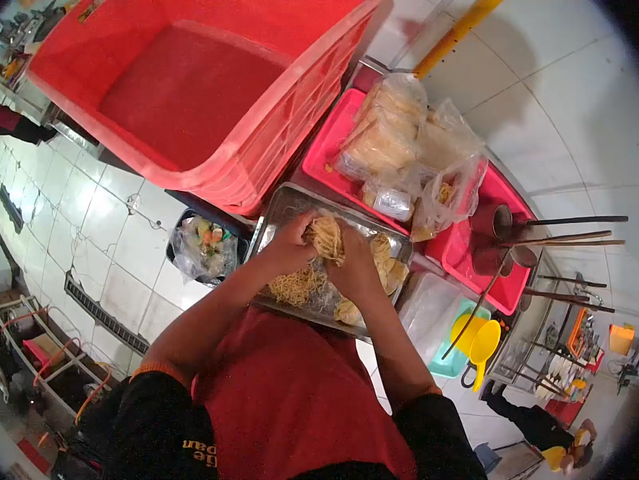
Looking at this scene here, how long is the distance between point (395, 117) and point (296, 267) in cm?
35.3

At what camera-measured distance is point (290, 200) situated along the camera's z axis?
1.908 feet

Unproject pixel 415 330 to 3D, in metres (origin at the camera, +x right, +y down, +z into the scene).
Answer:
(0.255, 0.236, 0.582)

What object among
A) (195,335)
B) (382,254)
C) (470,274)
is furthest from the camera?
(470,274)

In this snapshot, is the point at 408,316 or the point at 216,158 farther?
the point at 408,316

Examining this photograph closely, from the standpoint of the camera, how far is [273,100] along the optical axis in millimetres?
187

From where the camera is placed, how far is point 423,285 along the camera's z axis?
57.0 cm

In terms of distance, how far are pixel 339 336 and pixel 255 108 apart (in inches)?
20.30

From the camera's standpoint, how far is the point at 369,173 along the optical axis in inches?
21.57

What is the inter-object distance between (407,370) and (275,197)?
445mm

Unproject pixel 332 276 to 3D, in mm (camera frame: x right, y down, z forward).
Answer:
(21, 62, 415)

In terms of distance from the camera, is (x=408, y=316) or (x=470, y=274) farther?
(x=470, y=274)

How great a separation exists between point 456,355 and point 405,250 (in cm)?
46.4

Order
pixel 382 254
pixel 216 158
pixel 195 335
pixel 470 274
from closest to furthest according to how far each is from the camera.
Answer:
pixel 216 158 → pixel 195 335 → pixel 382 254 → pixel 470 274

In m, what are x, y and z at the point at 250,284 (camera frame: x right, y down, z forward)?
(-0.113, 0.074, 0.393)

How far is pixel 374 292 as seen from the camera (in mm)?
390

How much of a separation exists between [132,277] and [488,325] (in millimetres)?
1841

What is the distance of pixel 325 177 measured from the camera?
1.918 feet

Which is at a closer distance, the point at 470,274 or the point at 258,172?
the point at 258,172

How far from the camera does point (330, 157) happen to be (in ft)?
1.988

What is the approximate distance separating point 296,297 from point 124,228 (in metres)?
1.400

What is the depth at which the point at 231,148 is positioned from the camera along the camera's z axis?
182mm

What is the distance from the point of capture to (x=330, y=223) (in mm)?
412
